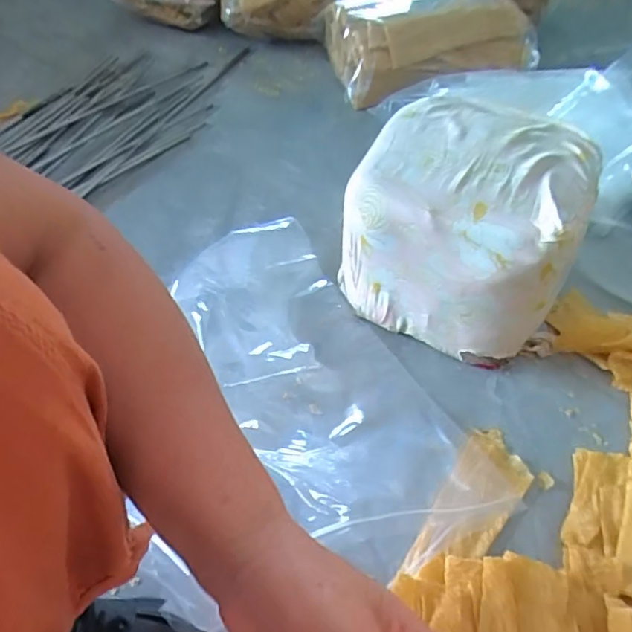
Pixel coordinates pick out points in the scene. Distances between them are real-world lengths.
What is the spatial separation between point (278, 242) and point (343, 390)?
26.8 cm

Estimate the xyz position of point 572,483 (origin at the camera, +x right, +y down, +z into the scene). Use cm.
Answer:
(28.6, 18.7, 59.2)

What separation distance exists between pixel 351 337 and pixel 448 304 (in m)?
0.151

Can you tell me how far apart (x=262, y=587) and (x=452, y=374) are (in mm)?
508

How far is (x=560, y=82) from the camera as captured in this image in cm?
104.2

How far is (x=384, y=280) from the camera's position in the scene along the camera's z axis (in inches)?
26.19

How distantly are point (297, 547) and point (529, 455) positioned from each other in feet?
1.497

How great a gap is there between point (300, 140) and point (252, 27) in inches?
16.38

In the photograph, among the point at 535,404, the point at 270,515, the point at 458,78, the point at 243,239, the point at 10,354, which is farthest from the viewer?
the point at 458,78

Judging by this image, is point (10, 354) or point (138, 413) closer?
point (10, 354)

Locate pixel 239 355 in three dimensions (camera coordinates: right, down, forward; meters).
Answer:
(-0.097, 0.049, 0.665)

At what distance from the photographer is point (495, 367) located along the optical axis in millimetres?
692

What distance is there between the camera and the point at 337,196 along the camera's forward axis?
37.13 inches

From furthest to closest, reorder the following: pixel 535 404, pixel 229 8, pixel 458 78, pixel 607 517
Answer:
pixel 229 8 → pixel 458 78 → pixel 535 404 → pixel 607 517

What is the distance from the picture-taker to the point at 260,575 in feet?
0.778

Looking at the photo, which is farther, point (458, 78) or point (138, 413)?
point (458, 78)

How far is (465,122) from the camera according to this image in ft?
2.291

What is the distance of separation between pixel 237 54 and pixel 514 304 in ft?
3.262

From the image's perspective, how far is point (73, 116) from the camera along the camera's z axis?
1185mm

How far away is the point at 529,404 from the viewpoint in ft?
2.187

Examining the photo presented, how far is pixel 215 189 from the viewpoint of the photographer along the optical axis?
96.6 cm

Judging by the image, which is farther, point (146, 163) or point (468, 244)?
point (146, 163)

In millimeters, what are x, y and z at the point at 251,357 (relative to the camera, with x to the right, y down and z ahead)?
(-81, 52, 668)
